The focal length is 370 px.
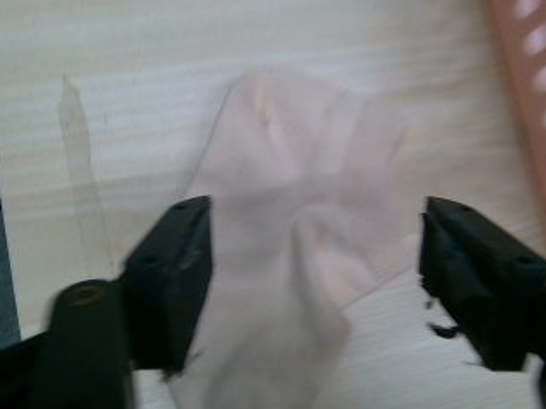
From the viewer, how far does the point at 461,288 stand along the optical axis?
7.7 centimetres

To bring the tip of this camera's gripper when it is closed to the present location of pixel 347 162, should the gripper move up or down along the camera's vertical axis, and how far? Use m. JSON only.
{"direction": "up", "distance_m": 0.024}

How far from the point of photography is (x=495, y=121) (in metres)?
0.157

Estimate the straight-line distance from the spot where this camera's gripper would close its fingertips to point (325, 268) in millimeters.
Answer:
41

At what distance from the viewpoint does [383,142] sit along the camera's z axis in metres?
0.153

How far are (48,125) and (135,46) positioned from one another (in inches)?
1.82

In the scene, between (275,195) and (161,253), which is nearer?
(161,253)

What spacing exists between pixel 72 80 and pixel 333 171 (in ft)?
0.363

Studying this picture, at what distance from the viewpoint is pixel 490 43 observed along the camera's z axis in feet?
0.525

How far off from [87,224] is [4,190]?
34 millimetres

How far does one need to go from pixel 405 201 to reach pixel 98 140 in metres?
0.126

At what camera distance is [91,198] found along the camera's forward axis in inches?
5.70

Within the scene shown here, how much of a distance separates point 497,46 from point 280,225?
123 millimetres

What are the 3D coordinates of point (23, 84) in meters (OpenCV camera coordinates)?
(-0.098, -0.047, 0.147)

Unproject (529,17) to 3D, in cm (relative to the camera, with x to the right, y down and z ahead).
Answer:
(9.8, -7.1, 13.6)

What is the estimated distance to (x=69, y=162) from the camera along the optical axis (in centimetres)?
14.6

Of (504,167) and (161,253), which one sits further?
(504,167)

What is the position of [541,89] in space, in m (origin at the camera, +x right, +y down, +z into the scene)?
(0.104, -0.044, 0.138)

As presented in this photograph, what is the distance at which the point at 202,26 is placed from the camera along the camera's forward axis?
0.503 feet

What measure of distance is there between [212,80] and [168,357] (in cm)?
11.3

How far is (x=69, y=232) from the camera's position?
143 mm

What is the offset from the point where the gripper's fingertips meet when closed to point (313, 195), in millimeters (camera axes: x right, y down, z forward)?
(2, -10, 38)

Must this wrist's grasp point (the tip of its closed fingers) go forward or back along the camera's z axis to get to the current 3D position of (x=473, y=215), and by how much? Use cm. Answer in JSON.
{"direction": "back", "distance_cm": 2.5}

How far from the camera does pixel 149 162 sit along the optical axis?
0.147m

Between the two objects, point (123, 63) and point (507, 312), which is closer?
point (507, 312)
